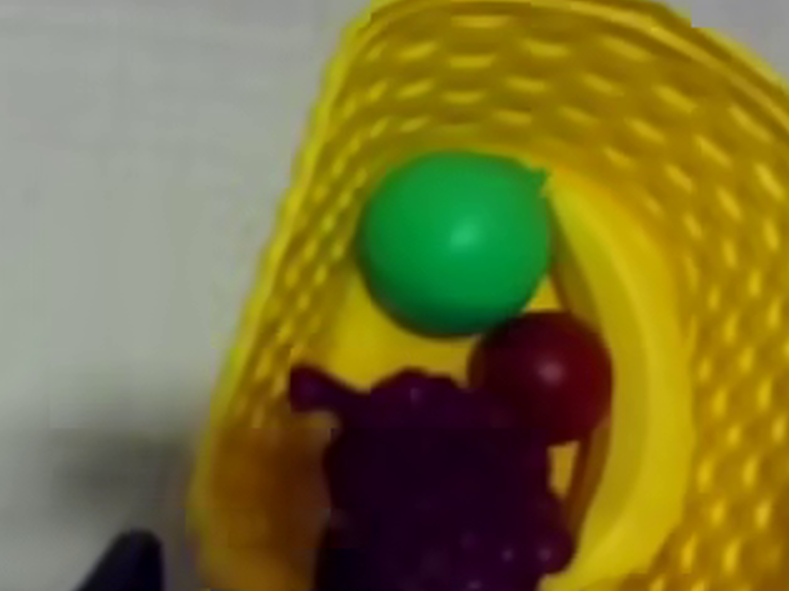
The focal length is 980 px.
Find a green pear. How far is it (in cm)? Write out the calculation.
Pixel: (454, 239)
Edges: (354, 244), (552, 244)
Size in the image = 552 - 354 = 198 px
True size: about 6.5 cm
Distance from the camera = focal length * true size / size in the image = 980 * 6.5 / 198 = 32.2 cm
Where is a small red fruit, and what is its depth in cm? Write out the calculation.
Pixel: (542, 369)
Edges: (495, 330), (605, 414)
Size in the image = sqrt((605 - 495)^2 + (414 - 330)^2) = 138 px
True size: about 4.6 cm
Distance from the camera = focal length * true size / size in the image = 980 * 4.6 / 138 = 32.7 cm
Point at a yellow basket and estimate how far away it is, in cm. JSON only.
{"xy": [775, 244], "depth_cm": 30.5}
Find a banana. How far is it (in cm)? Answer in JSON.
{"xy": [634, 406], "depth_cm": 31.4}
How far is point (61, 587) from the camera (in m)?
0.325
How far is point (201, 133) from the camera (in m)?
0.368
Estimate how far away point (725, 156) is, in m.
0.309
